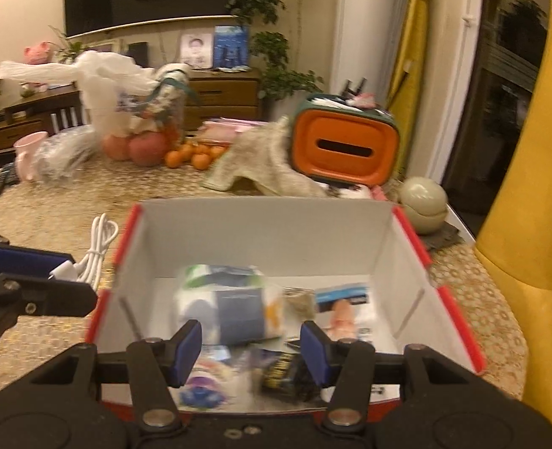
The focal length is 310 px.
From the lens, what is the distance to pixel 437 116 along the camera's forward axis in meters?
1.36

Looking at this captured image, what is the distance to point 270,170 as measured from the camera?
0.57 m

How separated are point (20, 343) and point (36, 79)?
1.399ft

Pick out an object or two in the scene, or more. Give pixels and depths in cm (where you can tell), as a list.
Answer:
- tissue pack (227,303): 26.5 cm
- pink mug (28,155): 50.9 cm
- box wall (260,235): 33.8 cm
- crumpled cloth (260,172)
- cable (98,248)
- yellow chair (535,218)

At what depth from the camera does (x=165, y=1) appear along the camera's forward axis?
1.44 m

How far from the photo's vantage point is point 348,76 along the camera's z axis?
4.977 ft

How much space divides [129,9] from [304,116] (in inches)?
68.35

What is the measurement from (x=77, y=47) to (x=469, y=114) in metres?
2.28

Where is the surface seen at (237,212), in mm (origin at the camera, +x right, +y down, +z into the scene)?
(-39, -12, 319)

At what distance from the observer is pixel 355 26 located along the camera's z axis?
1341mm

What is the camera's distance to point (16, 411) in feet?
0.12

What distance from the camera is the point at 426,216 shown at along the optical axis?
17.25 inches

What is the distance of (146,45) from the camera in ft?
5.28

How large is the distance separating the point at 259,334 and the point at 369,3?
5.305 ft

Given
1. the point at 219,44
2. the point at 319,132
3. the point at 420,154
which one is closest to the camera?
the point at 319,132

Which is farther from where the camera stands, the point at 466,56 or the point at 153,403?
the point at 466,56

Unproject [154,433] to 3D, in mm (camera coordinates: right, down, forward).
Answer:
(-22, 39, 46)

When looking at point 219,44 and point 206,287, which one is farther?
point 219,44
